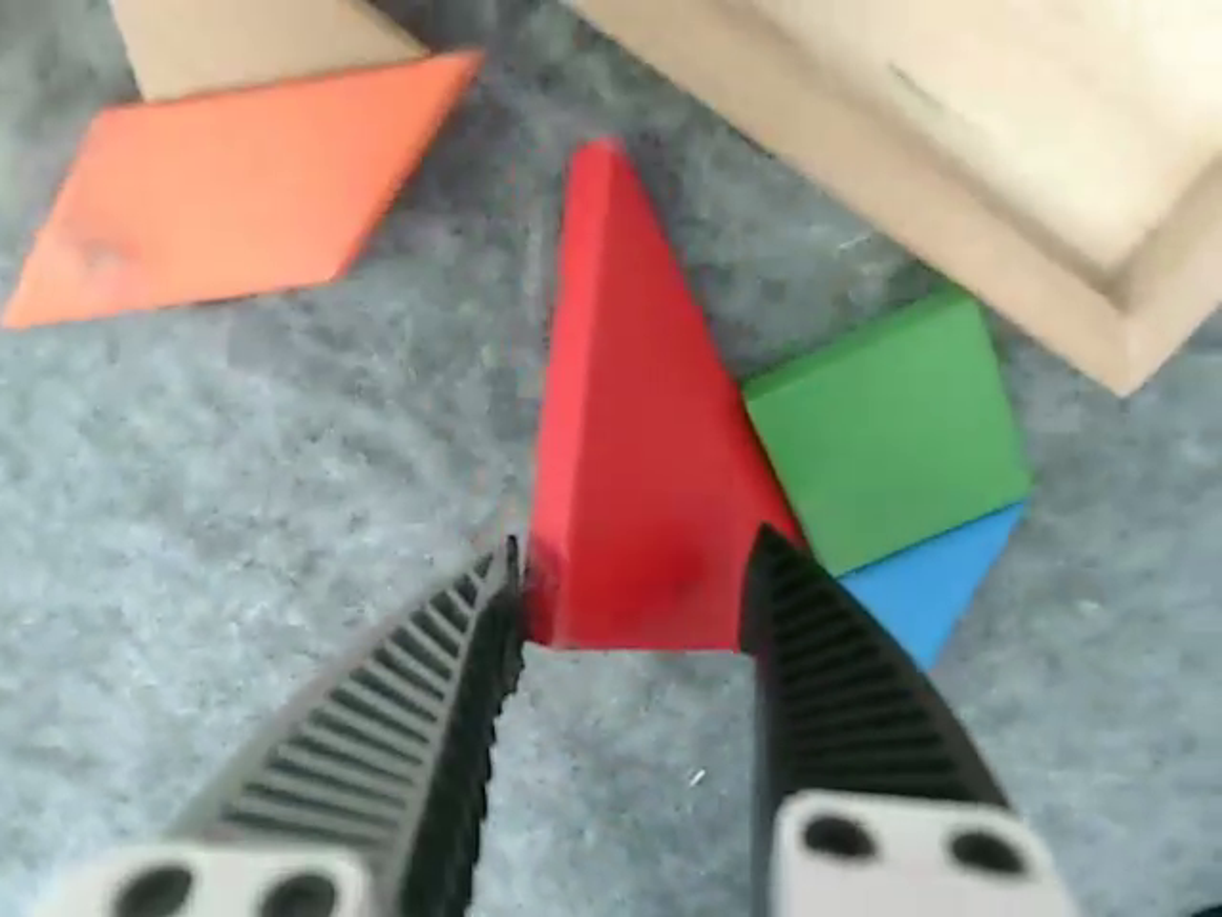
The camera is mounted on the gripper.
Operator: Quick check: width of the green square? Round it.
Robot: approx. 4cm
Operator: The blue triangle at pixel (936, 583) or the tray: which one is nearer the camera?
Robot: the tray
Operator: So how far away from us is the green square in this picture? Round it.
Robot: approx. 13cm
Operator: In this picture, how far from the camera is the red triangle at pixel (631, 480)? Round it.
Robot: approx. 12cm
